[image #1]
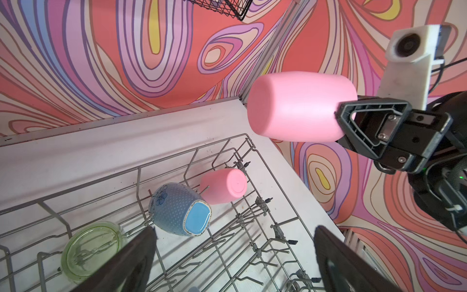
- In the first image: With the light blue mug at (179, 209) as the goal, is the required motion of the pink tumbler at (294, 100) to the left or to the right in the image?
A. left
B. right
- A.
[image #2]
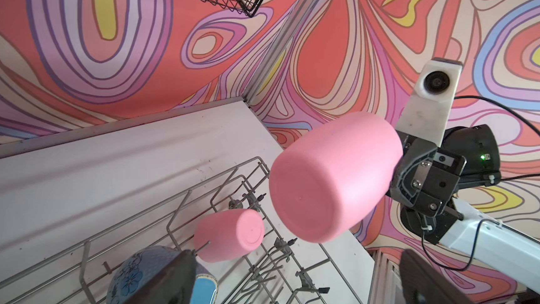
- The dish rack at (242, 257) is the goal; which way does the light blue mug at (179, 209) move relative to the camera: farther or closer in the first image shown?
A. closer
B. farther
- B.
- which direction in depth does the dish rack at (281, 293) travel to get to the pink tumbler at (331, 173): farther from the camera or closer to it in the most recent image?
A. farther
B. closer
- B.
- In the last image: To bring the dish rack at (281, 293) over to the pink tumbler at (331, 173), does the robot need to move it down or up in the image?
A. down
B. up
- B.
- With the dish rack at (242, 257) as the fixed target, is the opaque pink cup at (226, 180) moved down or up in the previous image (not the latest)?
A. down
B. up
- A.
